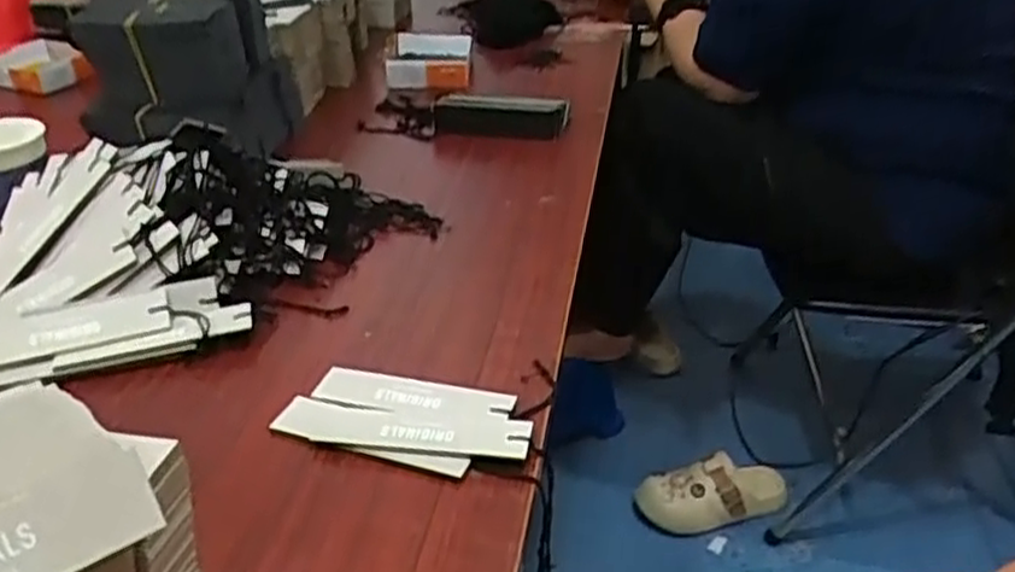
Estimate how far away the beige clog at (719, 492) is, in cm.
139.8
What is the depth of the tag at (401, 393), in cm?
54.4
